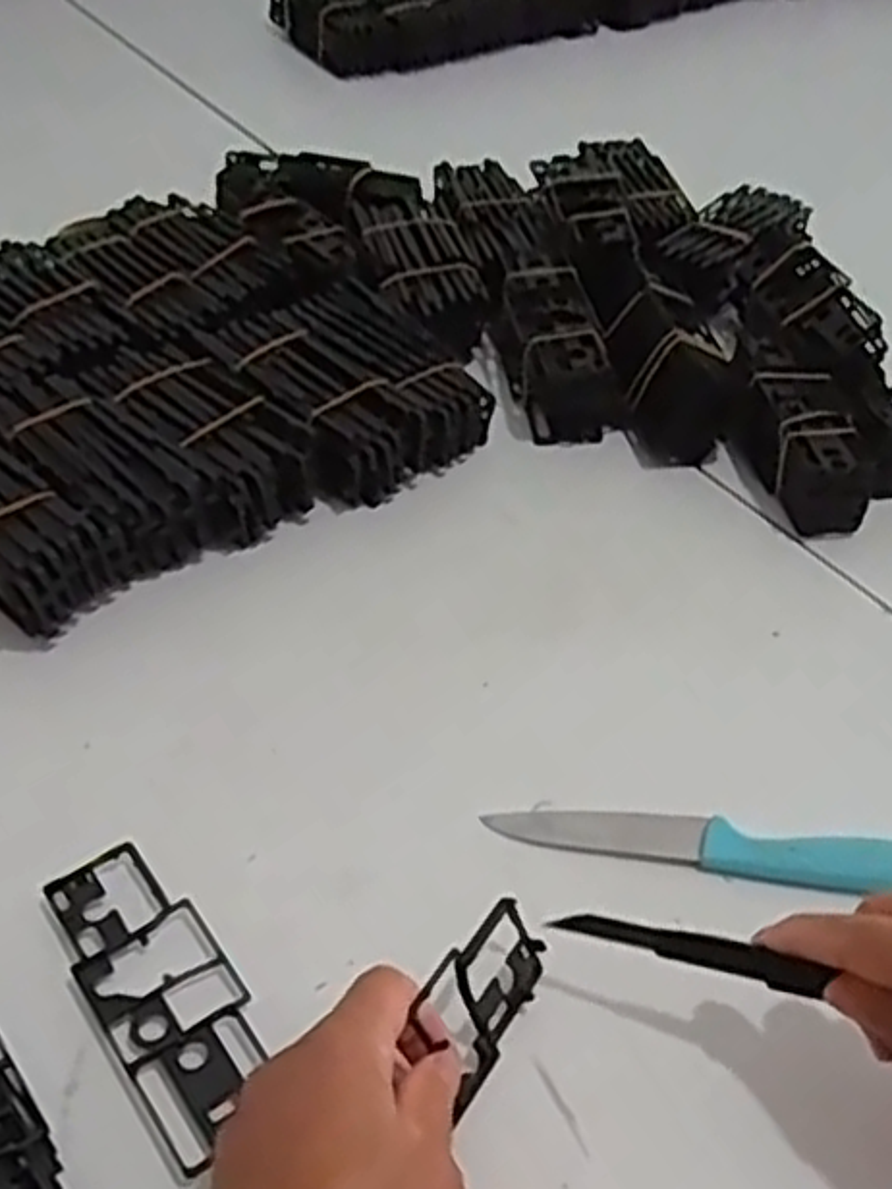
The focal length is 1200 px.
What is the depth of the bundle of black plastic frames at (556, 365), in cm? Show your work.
Opposite edges: (518, 264), (589, 442)
True size ~ 10.7 cm
Apparent size = sqrt((589 - 518)**2 + (442 - 264)**2) = 192 px
Distance from the camera = focal length * true size / apparent size = 1200 * 10.7 / 192 = 66.9 cm
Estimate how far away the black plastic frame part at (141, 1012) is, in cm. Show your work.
Opposite edges: (45, 884), (206, 1170)
True size ~ 11.1 cm
Apparent size = sqrt((206 - 45)**2 + (1170 - 884)**2) = 328 px
Distance from the camera = focal length * true size / apparent size = 1200 * 11.1 / 328 = 40.6 cm
